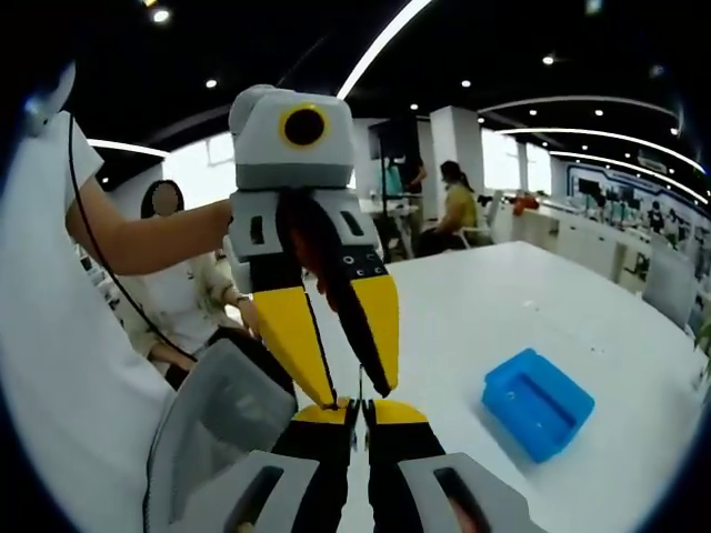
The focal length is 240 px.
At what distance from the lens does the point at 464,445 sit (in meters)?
0.236

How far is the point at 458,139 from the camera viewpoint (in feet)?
10.697

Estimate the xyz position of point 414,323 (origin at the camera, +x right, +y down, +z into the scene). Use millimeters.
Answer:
(126, 90, 509)

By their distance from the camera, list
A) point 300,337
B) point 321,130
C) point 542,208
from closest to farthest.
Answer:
point 300,337, point 321,130, point 542,208

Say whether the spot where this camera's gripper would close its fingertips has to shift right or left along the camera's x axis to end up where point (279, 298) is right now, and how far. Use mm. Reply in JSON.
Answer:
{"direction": "left", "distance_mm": 37}

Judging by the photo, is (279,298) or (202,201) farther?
(202,201)

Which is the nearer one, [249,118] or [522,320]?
[249,118]

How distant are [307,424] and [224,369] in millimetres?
252

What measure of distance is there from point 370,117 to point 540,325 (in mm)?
4874

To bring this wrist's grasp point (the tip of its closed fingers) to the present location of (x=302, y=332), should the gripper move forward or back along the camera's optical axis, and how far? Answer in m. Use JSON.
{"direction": "back", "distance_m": 0.035}

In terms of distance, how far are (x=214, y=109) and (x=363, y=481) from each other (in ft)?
14.954

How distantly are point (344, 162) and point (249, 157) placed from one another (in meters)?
0.058

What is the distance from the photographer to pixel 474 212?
187.6cm

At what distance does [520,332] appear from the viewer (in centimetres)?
42.1

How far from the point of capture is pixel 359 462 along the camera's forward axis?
23.8 centimetres

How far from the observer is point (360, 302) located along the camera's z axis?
0.099 m

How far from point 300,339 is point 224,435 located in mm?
243

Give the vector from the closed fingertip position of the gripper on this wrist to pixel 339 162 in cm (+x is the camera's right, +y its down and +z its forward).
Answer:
(-1.6, -13.6, 0.6)

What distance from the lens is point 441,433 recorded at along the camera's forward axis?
0.860 feet

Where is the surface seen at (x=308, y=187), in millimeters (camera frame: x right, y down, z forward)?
(-32, -62, 141)

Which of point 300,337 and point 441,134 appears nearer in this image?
point 300,337

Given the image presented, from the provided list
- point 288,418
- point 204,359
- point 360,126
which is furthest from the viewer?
point 360,126

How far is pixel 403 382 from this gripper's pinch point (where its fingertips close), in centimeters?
26.8

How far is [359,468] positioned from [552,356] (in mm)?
409

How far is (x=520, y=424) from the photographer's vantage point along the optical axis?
214mm

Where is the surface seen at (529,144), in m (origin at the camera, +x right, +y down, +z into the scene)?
(4.355, -3.537, 4.014)

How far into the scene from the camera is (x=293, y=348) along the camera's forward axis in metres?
0.087
